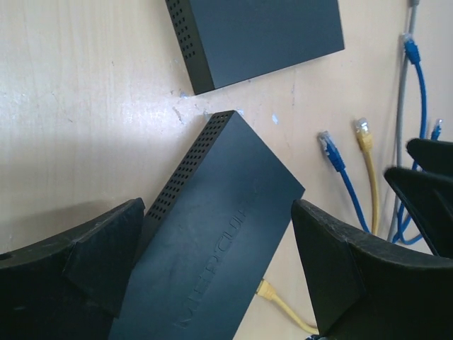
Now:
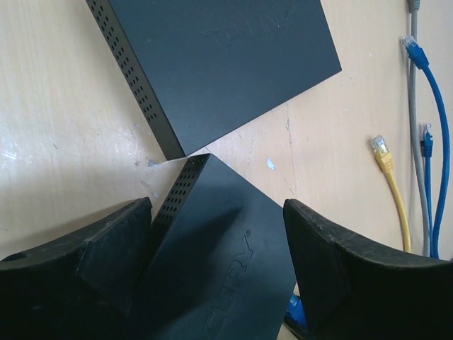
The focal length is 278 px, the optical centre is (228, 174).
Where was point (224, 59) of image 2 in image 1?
[253, 17]
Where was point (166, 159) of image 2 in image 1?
[195, 93]
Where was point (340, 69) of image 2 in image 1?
[343, 47]
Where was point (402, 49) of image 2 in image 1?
[400, 45]
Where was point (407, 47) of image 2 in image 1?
[405, 43]
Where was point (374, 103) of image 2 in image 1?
[367, 87]
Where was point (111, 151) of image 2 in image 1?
[154, 77]
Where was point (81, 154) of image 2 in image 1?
[131, 74]
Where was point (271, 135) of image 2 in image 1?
[278, 94]
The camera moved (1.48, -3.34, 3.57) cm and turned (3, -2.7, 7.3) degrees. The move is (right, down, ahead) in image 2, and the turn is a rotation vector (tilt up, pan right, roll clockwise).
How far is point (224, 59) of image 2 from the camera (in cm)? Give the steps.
Same point in image 1: (253, 17)
Lens distortion: small
Without the rotation = (253, 17) rotated by (-3, 2.7, -7.3) degrees = (247, 32)
Parallax in y = 32 - 59 = -27 px
Pixels from centre = 32 - 174 = -142 px
Depth = (focal length * move down - pixels from centre * move ahead) / parallax = (278 * (-3.34) - (-142) * 3.57) / (-27) = (-928.52 - (-506.94)) / (-27) = -421.58 / (-27) = 15.6 cm
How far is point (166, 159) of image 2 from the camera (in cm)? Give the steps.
Same point in image 1: (195, 93)
Lens distortion: small
Without the rotation = (195, 93) rotated by (-3, 2.7, -7.3) degrees = (200, 113)
Parallax in y = 113 - 159 = -46 px
Pixels from centre = 113 - 174 = -61 px
Depth = (focal length * move down - pixels from centre * move ahead) / parallax = (278 * (-3.34) - (-61) * 3.57) / (-46) = (-928.52 - (-217.77)) / (-46) = -710.75 / (-46) = 15.5 cm
